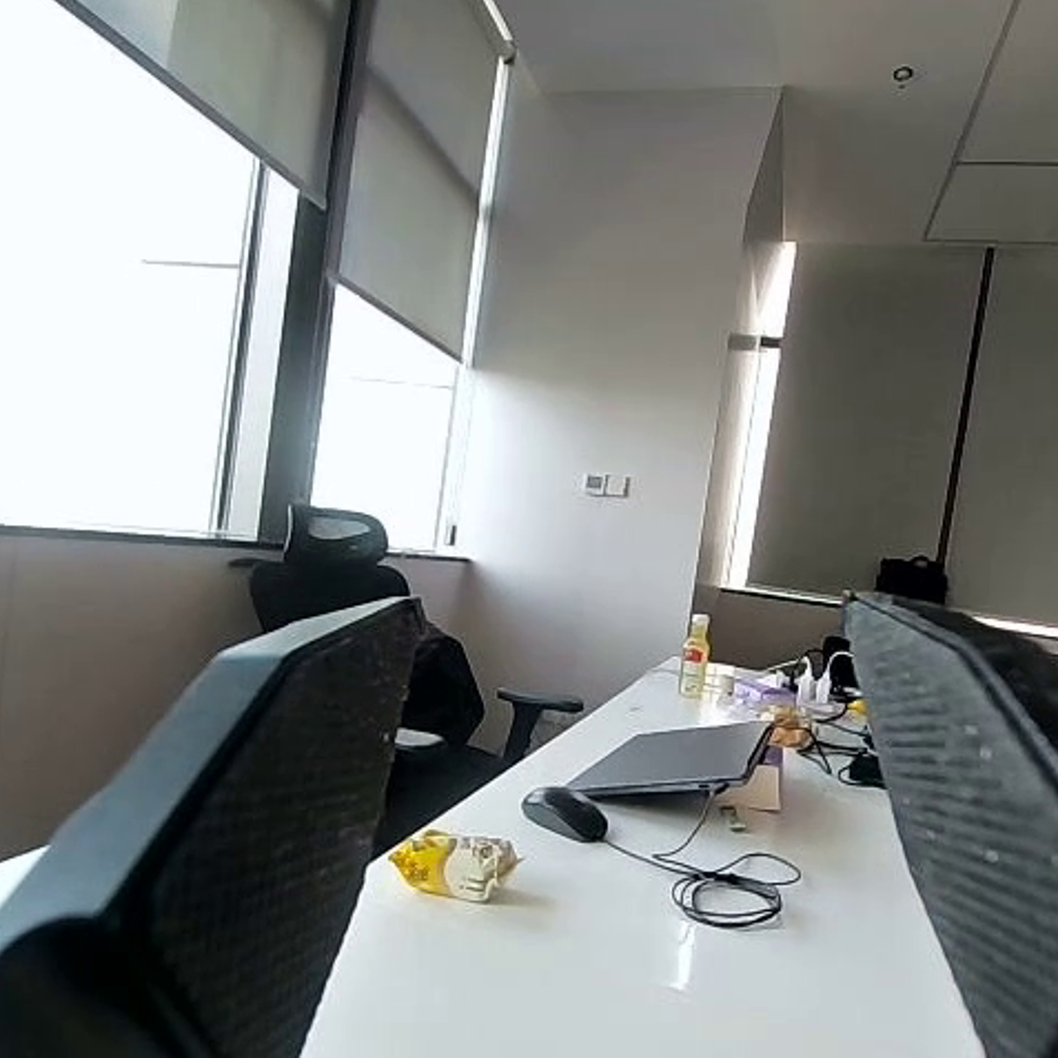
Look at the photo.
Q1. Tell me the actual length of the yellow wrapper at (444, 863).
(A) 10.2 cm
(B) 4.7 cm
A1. A

